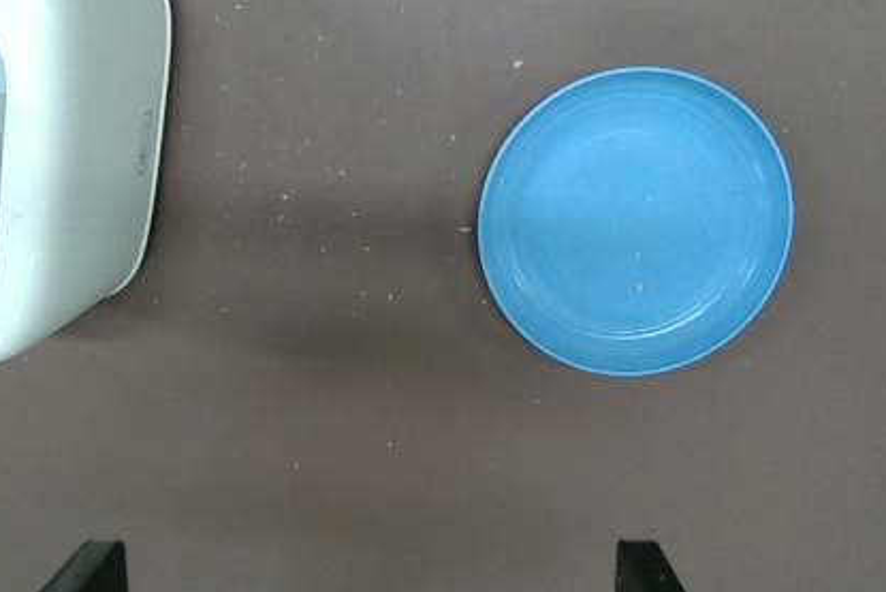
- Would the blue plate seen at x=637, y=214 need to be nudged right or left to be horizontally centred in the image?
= left
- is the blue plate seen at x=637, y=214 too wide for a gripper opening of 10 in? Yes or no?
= no
